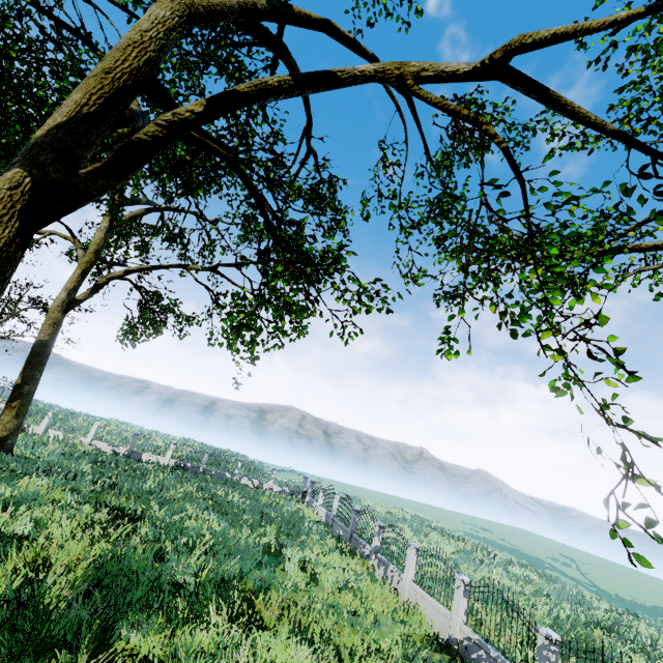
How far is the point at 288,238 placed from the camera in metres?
10.2

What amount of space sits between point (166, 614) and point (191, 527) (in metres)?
7.32

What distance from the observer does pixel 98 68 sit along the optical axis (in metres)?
5.68

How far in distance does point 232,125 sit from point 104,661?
15.6 metres

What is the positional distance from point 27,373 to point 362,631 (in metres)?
22.1

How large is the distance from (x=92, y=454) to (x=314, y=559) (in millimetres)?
19931

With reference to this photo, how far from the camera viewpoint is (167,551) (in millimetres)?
12070

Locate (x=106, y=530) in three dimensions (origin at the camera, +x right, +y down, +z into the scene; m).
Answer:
(-8.39, 7.43, 12.34)

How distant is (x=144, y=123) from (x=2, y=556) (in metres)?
11.9

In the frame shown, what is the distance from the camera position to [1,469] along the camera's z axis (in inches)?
659

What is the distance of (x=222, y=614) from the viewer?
9234mm

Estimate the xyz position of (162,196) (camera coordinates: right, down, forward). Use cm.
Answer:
(-673, -537, 1318)

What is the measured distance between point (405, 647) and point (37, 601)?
405 inches

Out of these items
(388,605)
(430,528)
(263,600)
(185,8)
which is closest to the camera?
(185,8)

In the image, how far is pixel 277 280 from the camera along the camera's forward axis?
995cm

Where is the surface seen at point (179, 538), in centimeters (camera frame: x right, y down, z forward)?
(-589, 802, 1287)

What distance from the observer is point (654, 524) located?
4031 mm

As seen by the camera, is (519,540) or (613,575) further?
(519,540)

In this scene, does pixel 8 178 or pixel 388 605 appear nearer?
pixel 8 178

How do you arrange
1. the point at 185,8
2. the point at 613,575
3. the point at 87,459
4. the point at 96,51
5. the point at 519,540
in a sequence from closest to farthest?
the point at 185,8, the point at 96,51, the point at 87,459, the point at 613,575, the point at 519,540

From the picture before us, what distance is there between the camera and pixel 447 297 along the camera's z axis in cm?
1895

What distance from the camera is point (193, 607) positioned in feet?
29.5

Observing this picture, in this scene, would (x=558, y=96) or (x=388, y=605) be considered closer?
(x=558, y=96)
